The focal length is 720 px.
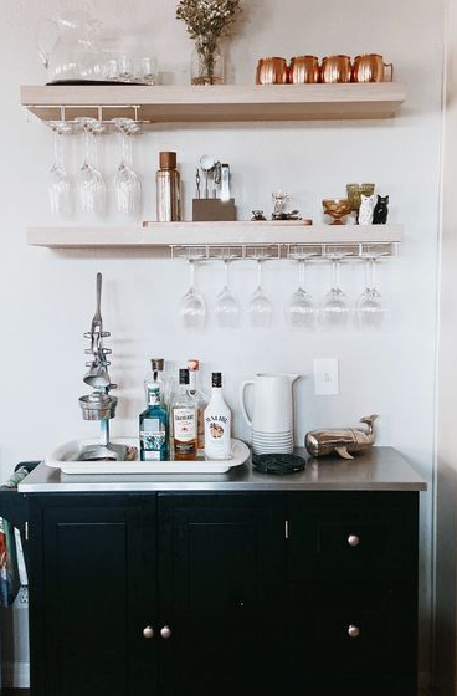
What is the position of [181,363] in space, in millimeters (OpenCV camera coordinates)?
(-167, 56, 2589)

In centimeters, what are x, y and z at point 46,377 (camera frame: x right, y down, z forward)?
(-66, 11, 261)

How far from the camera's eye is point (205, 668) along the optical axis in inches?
84.6

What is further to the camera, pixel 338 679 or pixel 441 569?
pixel 441 569

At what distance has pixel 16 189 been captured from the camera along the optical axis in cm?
256

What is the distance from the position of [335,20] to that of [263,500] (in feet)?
5.39

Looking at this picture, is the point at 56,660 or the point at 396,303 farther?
the point at 396,303

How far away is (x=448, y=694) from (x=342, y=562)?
0.73 meters

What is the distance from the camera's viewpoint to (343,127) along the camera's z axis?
254cm

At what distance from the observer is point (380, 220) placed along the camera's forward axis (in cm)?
236

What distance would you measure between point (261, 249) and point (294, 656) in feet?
4.34

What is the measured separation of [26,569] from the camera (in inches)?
89.7

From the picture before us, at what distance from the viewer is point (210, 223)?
2.30 meters

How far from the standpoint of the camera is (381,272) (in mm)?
2560

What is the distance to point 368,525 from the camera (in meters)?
2.12

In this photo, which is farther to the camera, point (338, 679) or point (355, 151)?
point (355, 151)

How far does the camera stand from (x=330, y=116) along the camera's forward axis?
2.48 meters

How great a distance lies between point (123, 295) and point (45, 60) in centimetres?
81

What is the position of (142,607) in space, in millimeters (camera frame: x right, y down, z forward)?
(-259, 776, 2149)

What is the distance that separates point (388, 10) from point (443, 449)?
1.52 metres

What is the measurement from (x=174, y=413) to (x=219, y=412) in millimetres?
148
